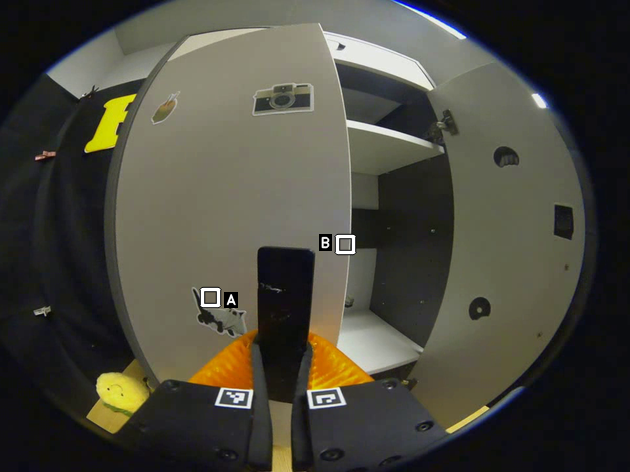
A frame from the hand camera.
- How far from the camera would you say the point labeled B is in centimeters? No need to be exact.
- 14 centimeters.
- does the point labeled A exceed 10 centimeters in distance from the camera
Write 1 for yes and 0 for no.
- 1
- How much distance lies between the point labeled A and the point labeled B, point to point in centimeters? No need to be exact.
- 12 centimeters.
